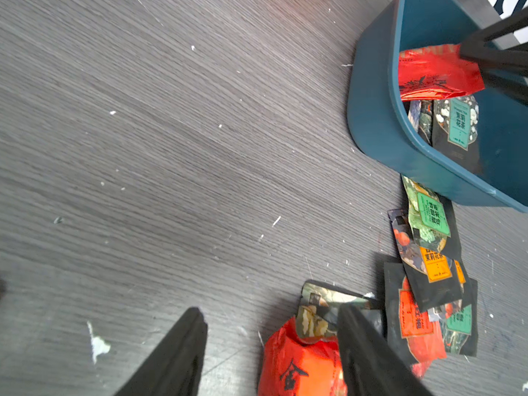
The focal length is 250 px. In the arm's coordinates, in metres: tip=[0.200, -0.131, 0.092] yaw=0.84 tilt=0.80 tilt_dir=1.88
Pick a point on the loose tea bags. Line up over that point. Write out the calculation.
Loose tea bags: pixel (431, 275)
Spot straight below the gripper: (209, 287)
Offset right in the image ≈ 0.207 m
Offset up in the image ≈ -0.004 m
Image right, in the arm's axes = (cos(yaw), sin(yaw)) = (cos(0.84), sin(0.84)) = (0.667, 0.745)
Image up, in the arm's axes = (-sin(yaw), cos(yaw)) = (-0.745, 0.667)
Move = offset right × image right + offset up × image up = 0.207 × (0.667, 0.745) + (-0.004) × (-0.745, 0.667) = (0.141, 0.152) m
Goal = tip + move = (0.200, -0.131) + (0.141, 0.152) = (0.341, 0.021) m
Length of the move = √(0.141² + 0.152²) = 0.207 m
Lined up to begin with (within 0.02 m)? 0.207 ≥ 0.02, so no
